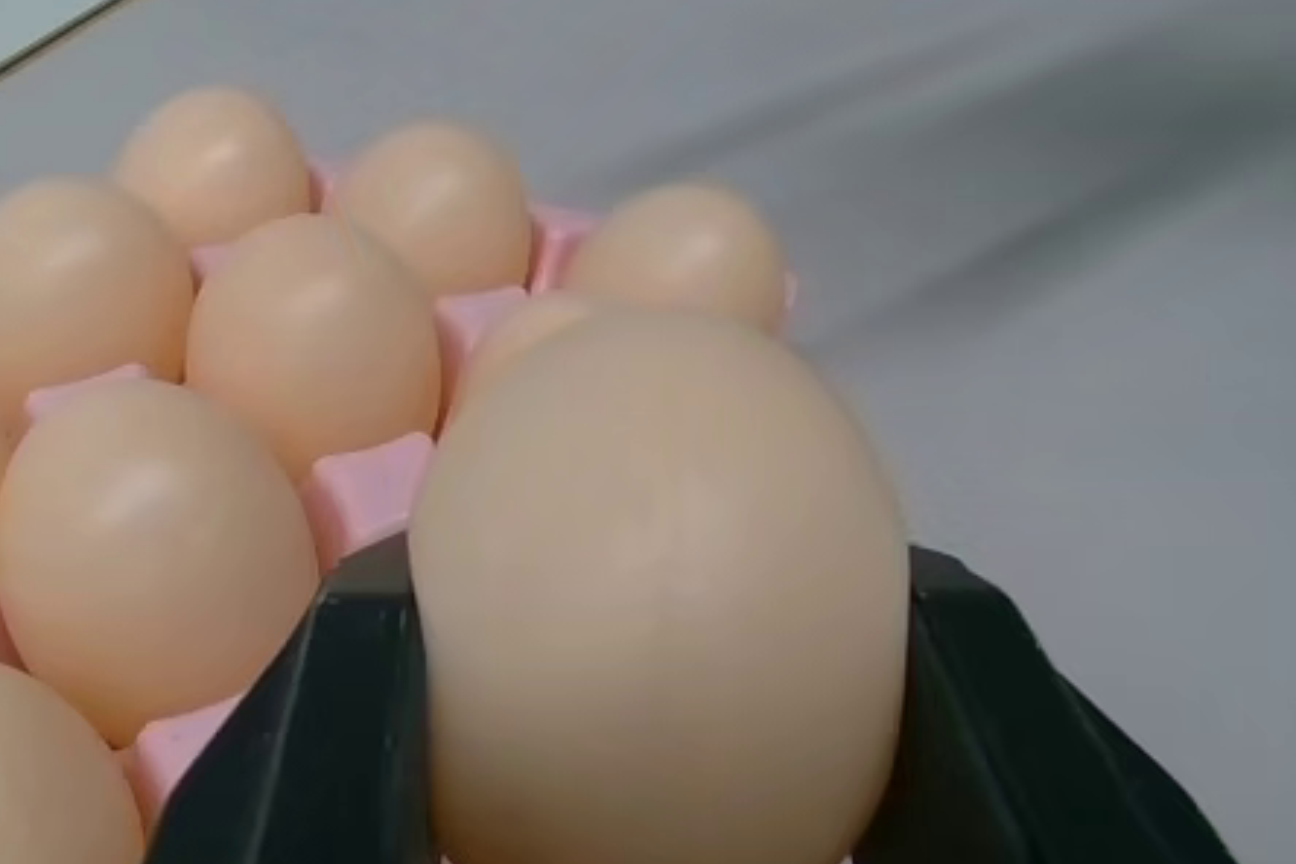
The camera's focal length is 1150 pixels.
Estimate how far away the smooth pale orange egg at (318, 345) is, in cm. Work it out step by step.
Actual span ≈ 3.7 cm
Edges: (224, 262), (414, 430)
Span in the image = √((414 - 224)² + (430 - 262)²) = 254 px
Depth = focal length · actual span / span in the image = 1150 · 3.7 / 254 = 16.8 cm
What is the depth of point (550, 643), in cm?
7.2
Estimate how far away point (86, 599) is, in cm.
12.6
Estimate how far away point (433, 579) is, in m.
0.08
